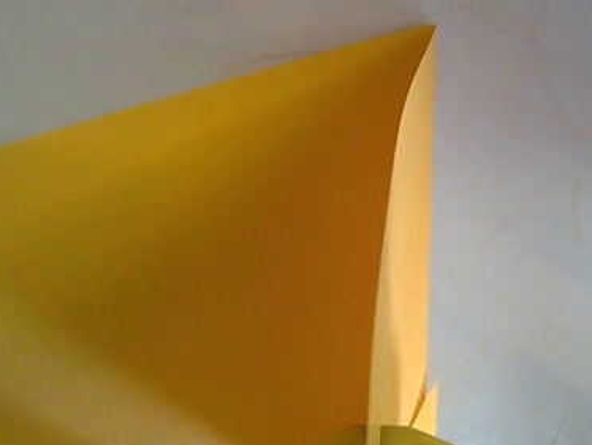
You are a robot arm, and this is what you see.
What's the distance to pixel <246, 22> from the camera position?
9.9 centimetres
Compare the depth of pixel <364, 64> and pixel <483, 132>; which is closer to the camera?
Pixel <364, 64>
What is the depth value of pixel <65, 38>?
8.5 centimetres
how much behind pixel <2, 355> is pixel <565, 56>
5.9 centimetres
